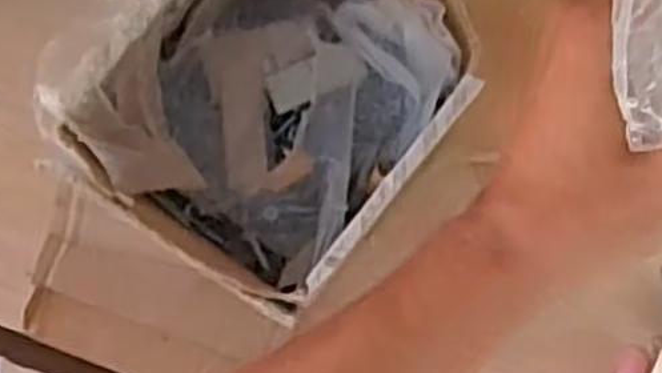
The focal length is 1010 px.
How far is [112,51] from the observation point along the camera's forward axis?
15.99 inches

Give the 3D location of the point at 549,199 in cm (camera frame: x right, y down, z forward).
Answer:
(6.8, 0.4, 31.1)

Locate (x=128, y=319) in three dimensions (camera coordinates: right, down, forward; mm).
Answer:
(-91, 60, 472)

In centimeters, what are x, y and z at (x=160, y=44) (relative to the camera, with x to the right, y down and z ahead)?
(-7.0, -5.9, 42.6)

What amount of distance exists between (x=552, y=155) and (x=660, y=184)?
35 millimetres

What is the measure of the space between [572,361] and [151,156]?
234mm

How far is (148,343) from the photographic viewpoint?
1.551ft

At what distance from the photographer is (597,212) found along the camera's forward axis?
309mm

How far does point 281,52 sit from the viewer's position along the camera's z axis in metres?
0.473

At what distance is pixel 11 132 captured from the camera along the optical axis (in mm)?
483

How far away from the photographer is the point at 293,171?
0.461 metres

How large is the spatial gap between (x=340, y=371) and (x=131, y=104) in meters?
0.166

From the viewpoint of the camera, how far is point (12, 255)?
47.2 centimetres

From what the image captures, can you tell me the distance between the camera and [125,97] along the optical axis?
0.420 metres

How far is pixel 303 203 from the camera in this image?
18.50 inches
